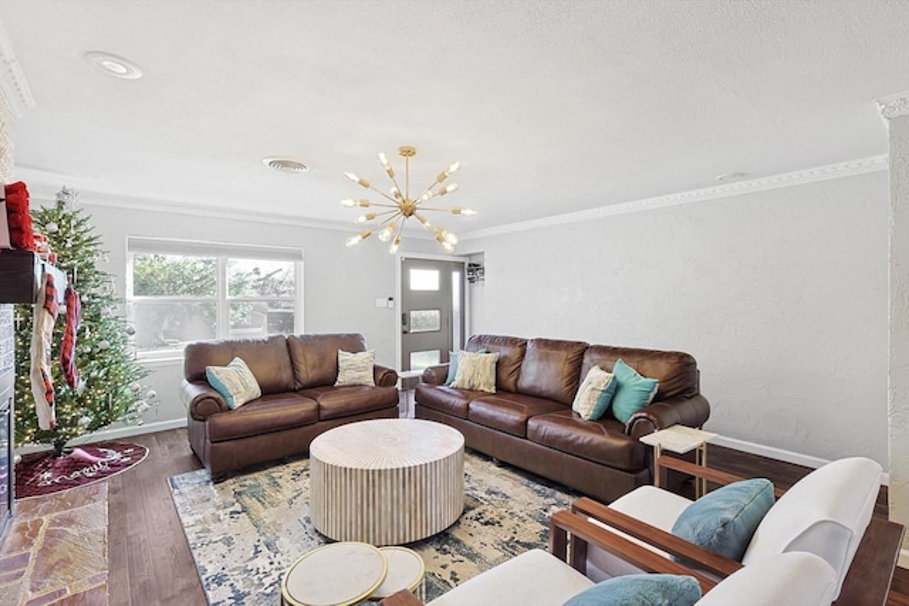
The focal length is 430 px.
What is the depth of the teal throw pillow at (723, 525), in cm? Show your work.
Edge pixels: (765, 478), (721, 556)
Physical span ≈ 29.1 cm
Span in pixels = √((765 − 721)² + (556 − 478)²) = 90 px
Distance from the camera = focal length × physical span ÷ span in pixels = 430 × 29.1 ÷ 90 = 139.0 cm
